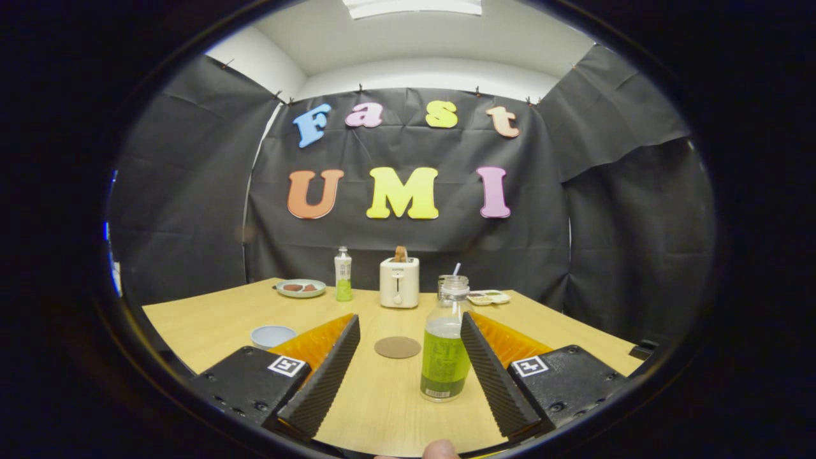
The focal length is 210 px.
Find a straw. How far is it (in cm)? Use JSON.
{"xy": [457, 269], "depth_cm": 74.5}
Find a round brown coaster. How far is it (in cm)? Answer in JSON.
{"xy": [397, 347], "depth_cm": 35.7}
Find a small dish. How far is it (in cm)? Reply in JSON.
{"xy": [488, 298], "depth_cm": 67.9}
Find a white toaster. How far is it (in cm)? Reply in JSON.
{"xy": [399, 282], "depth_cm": 62.0}
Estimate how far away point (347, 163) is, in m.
0.979
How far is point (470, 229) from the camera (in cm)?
92.7
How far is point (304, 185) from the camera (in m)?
0.966
